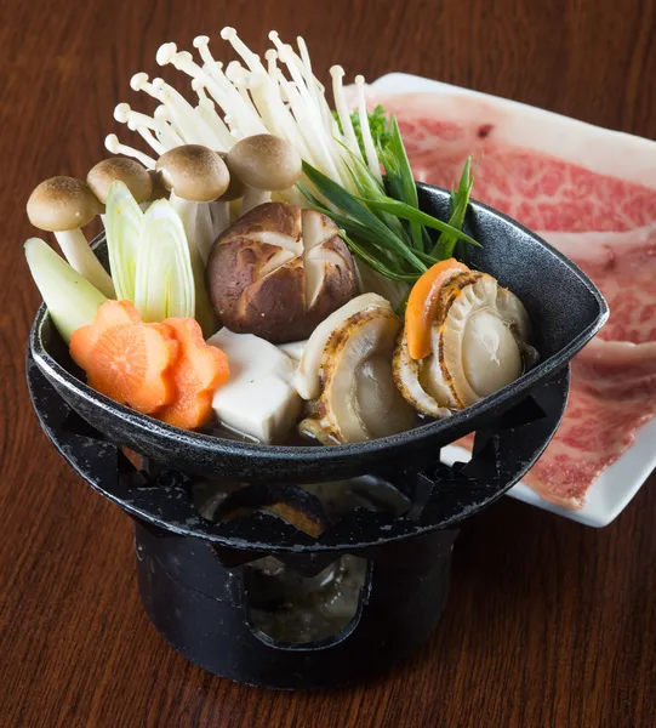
Operator: What's the depth of the white tofu block at pixel column 256, row 387 in this frame in millimeters? A rough figure will do.
Robot: 556
Operator: In this picture, how far from the camera is the scallop at pixel column 467, row 347 in millimeters? A rough figure will do.
Robot: 566
Operator: Distance of the spot at pixel column 53, row 343 from camera < 400 mm? Write 1 for yes and 0 for no.
Robot: 0
